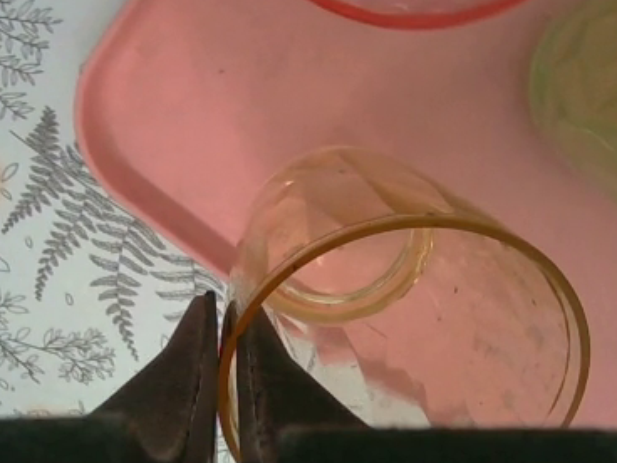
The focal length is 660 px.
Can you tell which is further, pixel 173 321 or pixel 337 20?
pixel 173 321

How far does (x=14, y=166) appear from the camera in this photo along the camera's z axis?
0.22 m

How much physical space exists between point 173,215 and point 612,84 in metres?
0.14

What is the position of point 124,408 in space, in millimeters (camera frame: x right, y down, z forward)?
(-23, 23, 82)

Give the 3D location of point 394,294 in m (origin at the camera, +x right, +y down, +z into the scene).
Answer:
(0.024, 0.017, 0.187)

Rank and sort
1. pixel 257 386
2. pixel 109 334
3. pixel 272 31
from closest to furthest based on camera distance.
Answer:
pixel 257 386 → pixel 272 31 → pixel 109 334

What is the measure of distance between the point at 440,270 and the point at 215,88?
0.10 m

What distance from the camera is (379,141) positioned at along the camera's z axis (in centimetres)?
22.8

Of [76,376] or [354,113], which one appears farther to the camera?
[76,376]

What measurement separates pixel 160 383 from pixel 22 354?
0.584ft

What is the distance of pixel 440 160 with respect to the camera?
0.23 m

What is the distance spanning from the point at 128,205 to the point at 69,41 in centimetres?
5.9

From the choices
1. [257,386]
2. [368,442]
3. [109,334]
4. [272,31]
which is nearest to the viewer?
[368,442]

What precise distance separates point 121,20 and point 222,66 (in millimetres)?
35

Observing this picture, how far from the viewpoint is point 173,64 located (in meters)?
0.22

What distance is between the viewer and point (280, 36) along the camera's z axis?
0.708ft

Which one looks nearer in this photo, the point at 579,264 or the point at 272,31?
the point at 272,31

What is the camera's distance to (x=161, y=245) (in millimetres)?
236

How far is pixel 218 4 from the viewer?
0.21 m

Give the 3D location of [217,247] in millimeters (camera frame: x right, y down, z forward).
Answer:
(-33, 6, 233)

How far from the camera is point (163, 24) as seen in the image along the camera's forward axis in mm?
212

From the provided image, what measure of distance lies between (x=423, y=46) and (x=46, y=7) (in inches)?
4.93

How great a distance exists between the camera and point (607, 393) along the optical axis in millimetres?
260
